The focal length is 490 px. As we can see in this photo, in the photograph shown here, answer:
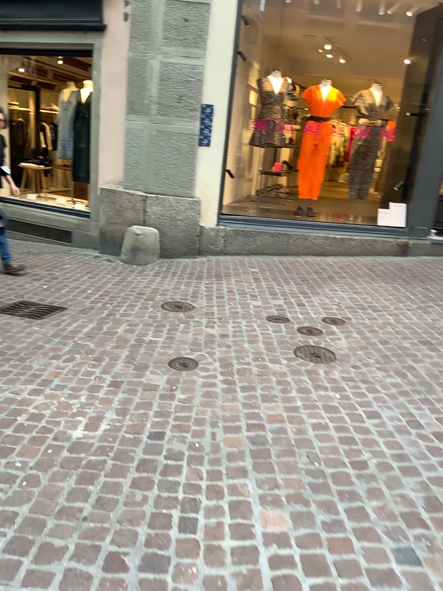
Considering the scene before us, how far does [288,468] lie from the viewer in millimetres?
2195

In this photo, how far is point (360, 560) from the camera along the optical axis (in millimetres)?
1719

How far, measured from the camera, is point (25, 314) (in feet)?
13.2

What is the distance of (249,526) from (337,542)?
323 mm

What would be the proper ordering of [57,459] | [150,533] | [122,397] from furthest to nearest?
[122,397], [57,459], [150,533]

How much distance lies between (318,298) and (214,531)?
10.1ft

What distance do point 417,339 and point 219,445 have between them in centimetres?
210

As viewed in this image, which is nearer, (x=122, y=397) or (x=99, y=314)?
(x=122, y=397)

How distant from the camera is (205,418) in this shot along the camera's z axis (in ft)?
8.47

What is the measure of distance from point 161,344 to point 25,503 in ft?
5.64

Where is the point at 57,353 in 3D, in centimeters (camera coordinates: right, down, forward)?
(-109, 43, 330)

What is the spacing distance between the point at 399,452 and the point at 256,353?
129 centimetres

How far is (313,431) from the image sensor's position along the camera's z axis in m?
2.49

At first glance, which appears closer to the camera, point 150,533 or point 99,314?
point 150,533

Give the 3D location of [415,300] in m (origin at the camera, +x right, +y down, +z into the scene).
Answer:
(1.83, 0.10, 4.63)

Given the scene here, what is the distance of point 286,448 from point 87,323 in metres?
2.09

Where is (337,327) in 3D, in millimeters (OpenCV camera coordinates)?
(931, 311, 3939)

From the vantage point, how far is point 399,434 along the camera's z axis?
8.20 ft

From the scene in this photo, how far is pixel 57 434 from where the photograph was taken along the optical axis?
2363mm

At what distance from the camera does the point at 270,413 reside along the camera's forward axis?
2656mm

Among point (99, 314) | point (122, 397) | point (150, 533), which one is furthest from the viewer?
point (99, 314)

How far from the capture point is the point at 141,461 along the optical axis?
2193 millimetres
